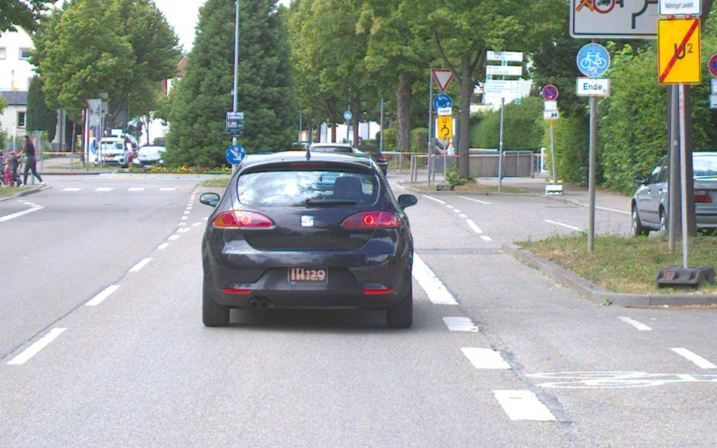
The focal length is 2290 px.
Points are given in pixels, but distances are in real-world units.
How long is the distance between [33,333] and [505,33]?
48.1 metres

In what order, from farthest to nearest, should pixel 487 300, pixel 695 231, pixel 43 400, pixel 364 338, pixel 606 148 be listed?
pixel 606 148 → pixel 695 231 → pixel 487 300 → pixel 364 338 → pixel 43 400

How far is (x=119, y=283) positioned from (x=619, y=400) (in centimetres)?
1161

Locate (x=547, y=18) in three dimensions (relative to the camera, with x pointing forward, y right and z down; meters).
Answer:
(66.01, 5.46, -5.90)

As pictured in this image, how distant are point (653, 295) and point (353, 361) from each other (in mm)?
6136

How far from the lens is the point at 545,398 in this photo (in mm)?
13786

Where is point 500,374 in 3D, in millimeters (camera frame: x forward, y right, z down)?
(15267, 947, 998)

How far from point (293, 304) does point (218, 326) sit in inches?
38.0

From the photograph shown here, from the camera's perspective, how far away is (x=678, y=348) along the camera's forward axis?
1733cm

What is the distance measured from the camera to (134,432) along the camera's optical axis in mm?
12046

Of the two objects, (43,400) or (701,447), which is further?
(43,400)

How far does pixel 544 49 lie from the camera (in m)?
68.9

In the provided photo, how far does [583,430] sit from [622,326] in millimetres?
7030

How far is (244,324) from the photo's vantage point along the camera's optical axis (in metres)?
18.1

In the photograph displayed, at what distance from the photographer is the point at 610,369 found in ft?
51.5

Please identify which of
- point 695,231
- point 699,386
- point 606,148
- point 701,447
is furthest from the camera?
point 606,148

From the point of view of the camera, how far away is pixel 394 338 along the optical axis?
18.1m

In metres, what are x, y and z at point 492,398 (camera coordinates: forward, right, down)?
(13.84, 0.81, 1.04)

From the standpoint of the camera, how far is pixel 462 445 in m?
11.6

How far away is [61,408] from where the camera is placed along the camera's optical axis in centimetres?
1303

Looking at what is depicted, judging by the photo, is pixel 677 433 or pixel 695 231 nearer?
pixel 677 433

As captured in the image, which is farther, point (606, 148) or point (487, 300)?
point (606, 148)

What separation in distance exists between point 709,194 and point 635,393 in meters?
16.0
